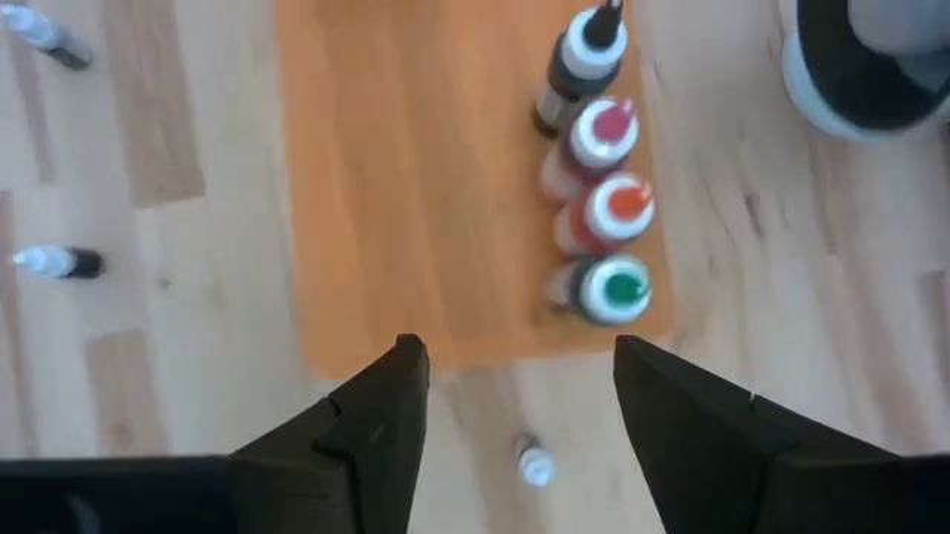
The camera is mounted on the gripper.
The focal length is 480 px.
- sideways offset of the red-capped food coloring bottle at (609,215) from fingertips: right by 4.6 cm
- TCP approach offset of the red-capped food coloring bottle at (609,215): 10.6 cm
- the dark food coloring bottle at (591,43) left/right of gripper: right
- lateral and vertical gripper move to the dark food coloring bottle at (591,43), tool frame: right by 4.0 cm and up by 7.5 cm
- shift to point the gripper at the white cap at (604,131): right by 4.4 cm and up by 3.9 cm
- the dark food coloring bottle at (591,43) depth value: 21.1 cm
